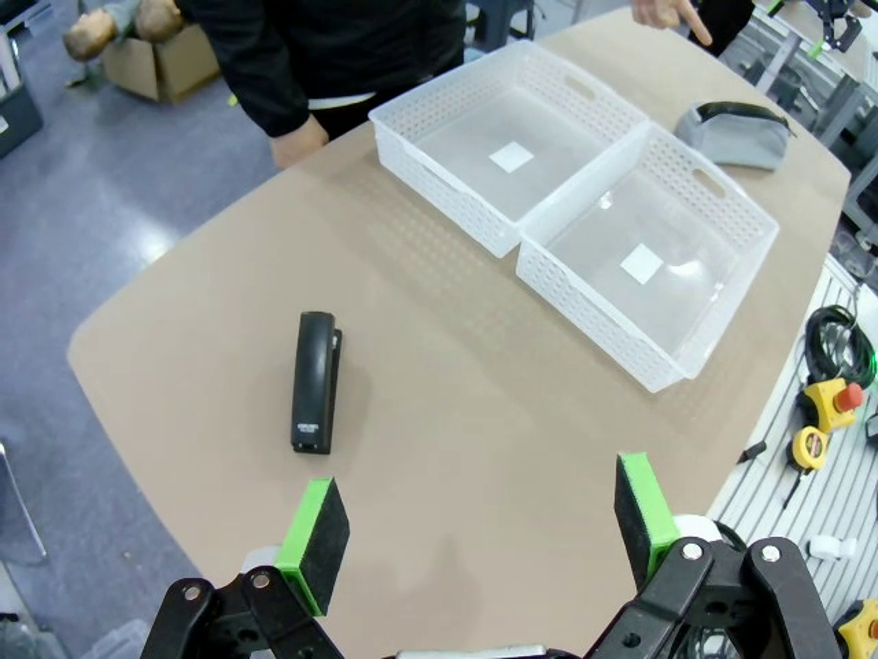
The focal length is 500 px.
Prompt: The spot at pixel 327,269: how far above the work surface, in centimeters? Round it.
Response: 0 centimetres.

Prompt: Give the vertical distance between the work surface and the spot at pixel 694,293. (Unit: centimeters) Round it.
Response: 0 centimetres.

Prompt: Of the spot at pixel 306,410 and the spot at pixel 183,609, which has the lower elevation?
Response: The spot at pixel 306,410.

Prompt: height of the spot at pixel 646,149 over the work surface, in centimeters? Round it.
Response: 4 centimetres.

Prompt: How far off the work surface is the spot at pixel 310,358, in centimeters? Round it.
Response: 5 centimetres.

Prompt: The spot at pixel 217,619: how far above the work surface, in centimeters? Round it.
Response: 33 centimetres.

